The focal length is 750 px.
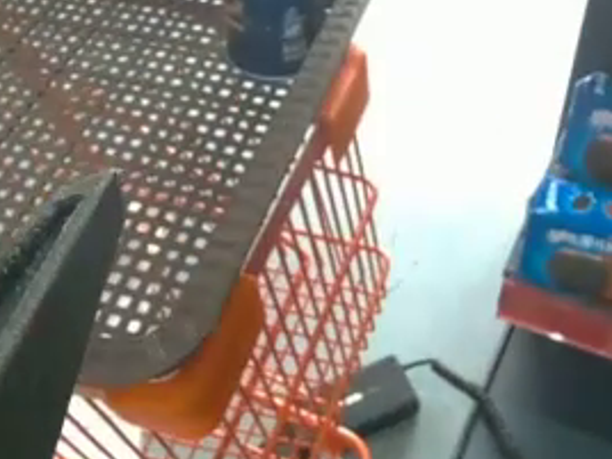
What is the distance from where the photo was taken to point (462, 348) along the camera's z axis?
114.3 cm

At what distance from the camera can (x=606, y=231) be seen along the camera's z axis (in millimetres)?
591

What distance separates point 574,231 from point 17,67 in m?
0.432

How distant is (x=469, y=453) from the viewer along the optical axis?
3.263 ft

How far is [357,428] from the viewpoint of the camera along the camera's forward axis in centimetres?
104.3

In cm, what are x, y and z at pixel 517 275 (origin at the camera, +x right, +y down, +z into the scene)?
(19.1, 4.2, 66.0)

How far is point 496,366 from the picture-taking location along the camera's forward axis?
1069 millimetres

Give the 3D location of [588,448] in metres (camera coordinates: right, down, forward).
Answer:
(0.385, 0.299, 0.982)

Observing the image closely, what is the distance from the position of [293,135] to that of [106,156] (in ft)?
0.482

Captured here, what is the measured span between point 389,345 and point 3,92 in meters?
0.802

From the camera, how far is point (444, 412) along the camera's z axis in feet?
3.531

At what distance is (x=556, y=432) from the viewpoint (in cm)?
99.8

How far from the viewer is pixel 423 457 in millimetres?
1041

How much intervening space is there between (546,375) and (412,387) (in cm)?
19.5

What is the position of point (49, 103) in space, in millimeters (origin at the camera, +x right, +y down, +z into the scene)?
(-153, -75, 461)

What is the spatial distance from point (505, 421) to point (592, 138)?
0.483 meters

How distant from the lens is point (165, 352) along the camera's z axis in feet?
0.874

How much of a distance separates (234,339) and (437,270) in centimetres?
97.6
